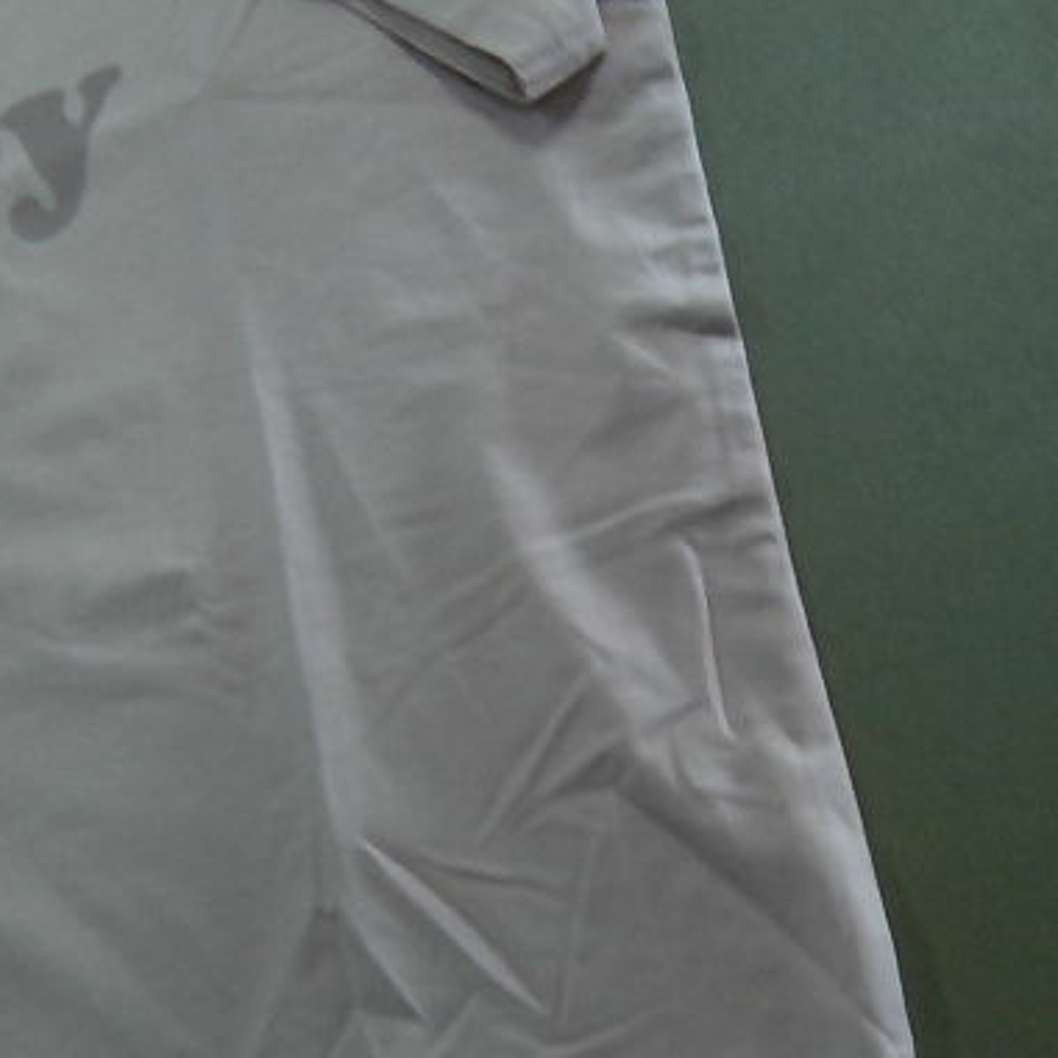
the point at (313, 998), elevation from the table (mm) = 0
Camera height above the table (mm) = 262
